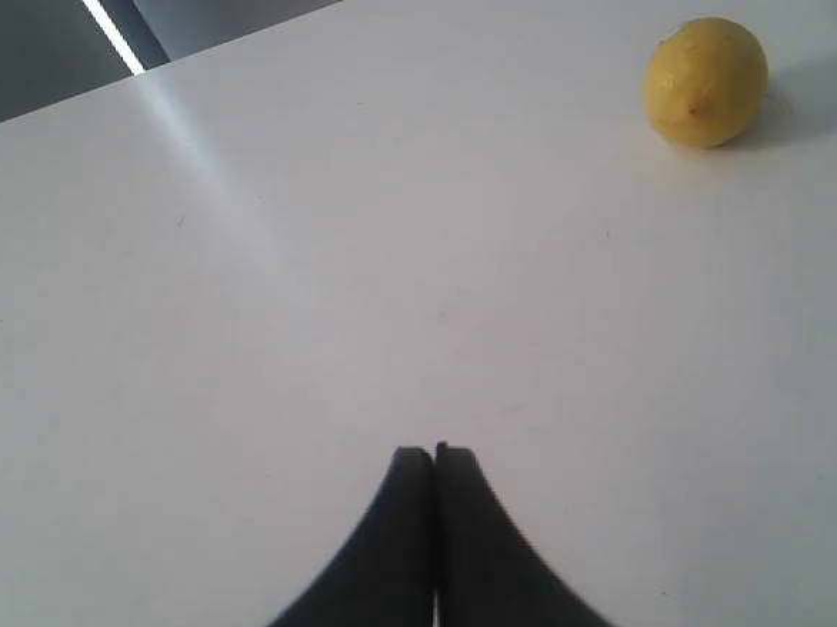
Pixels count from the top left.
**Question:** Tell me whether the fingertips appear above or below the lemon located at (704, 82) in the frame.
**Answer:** below

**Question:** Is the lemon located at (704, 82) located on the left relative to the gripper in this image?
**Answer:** no

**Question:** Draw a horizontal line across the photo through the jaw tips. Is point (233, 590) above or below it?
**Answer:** below

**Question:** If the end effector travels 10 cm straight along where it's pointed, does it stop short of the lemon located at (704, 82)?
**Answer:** yes

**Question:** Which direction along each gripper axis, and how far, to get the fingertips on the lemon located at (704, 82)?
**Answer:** 12.5 cm to the right; 5.6 cm up; 23.4 cm forward

